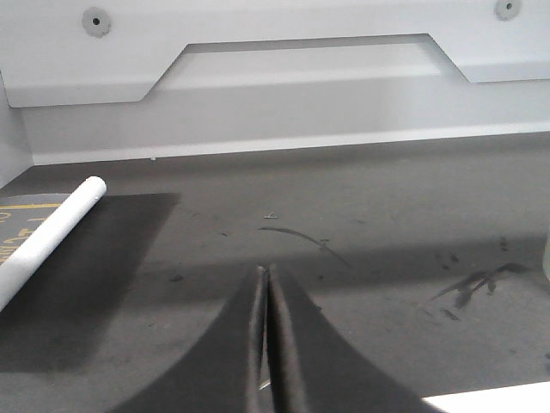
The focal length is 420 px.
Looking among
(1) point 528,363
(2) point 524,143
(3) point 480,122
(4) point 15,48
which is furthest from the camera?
(3) point 480,122

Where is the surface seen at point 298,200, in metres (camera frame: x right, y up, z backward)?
(0.055, -0.022, -0.694)

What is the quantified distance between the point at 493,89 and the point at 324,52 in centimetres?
41.7

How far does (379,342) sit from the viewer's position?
375 millimetres

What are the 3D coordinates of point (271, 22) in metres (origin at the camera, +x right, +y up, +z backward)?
(0.012, 0.337, -0.874)

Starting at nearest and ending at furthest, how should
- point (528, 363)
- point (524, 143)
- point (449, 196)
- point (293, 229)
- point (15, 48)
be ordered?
1. point (528, 363)
2. point (293, 229)
3. point (449, 196)
4. point (15, 48)
5. point (524, 143)

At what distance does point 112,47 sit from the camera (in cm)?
85.3

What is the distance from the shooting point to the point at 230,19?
33.93 inches

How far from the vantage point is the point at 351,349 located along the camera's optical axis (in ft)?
0.247

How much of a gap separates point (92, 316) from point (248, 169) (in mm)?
485

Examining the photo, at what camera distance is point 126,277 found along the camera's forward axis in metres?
0.494

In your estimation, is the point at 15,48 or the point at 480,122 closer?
the point at 15,48

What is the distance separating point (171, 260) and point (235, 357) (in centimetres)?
47.2

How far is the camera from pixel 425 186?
73.1 cm

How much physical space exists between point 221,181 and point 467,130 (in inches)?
24.86

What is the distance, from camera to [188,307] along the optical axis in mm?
435

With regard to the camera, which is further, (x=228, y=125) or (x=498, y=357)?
(x=228, y=125)

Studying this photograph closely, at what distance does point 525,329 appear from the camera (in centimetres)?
38.4

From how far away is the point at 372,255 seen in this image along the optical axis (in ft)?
1.703

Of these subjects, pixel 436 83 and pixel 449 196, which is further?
pixel 436 83

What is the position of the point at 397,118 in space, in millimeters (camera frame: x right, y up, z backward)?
(313, 162, -1005)

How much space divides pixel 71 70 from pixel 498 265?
823 mm

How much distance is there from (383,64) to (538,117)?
1.398 feet
